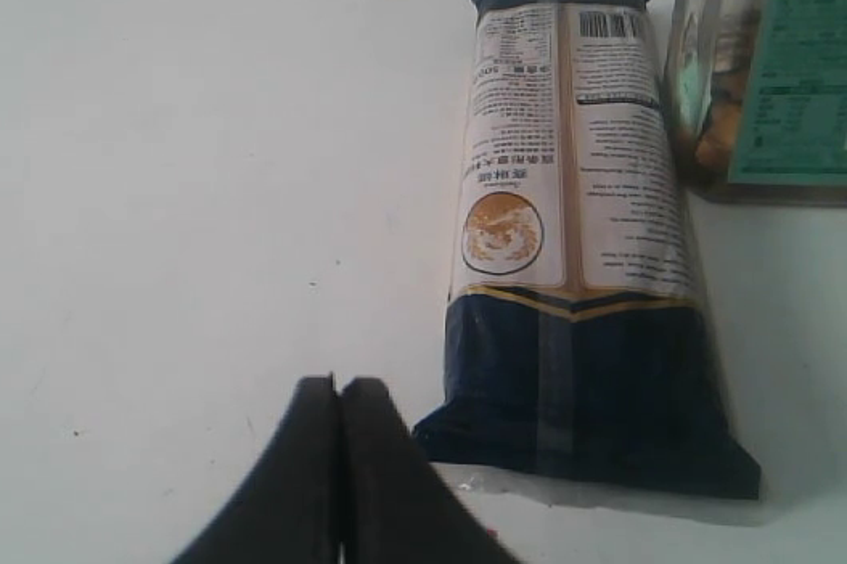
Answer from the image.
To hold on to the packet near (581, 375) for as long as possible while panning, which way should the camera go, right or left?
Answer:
right
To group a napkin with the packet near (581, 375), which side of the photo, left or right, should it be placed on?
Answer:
right
